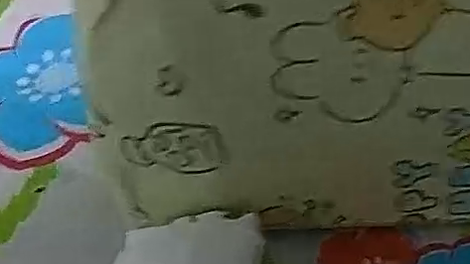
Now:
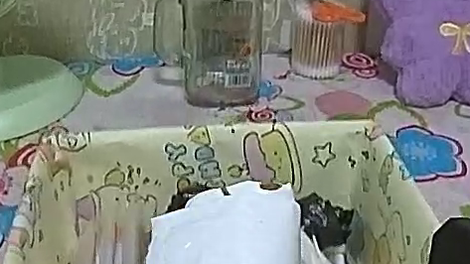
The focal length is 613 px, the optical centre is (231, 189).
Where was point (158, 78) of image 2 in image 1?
out of view
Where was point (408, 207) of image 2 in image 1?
out of view
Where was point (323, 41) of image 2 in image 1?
out of view
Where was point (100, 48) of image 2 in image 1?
out of view
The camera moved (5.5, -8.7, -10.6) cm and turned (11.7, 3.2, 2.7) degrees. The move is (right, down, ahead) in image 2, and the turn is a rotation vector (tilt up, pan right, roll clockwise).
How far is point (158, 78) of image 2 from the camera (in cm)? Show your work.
Same point in image 1: out of view, so can't triangulate
Depth by eye: about 65.3 cm
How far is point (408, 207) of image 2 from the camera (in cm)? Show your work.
Same point in image 1: out of view, so can't triangulate
Depth by eye: about 29.5 cm
